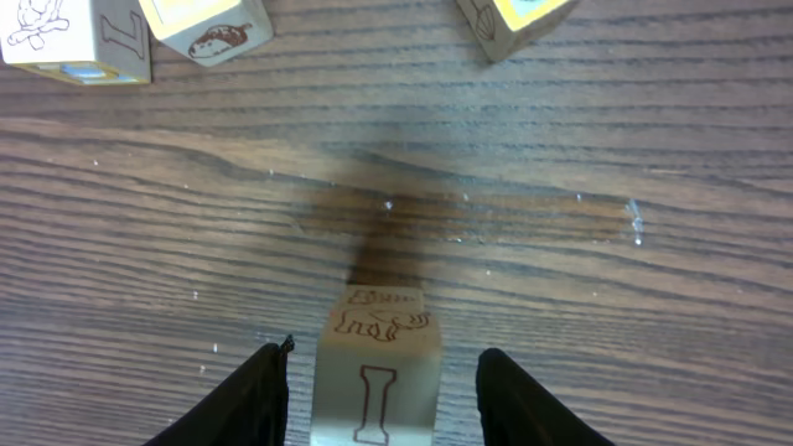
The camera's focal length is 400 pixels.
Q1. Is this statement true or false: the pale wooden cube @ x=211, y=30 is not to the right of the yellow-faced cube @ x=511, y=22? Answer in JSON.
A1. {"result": "true"}

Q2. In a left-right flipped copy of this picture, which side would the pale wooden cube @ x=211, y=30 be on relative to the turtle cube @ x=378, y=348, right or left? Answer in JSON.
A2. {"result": "right"}

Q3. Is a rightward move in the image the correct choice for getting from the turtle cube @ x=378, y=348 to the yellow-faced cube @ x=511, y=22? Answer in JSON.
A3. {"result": "yes"}

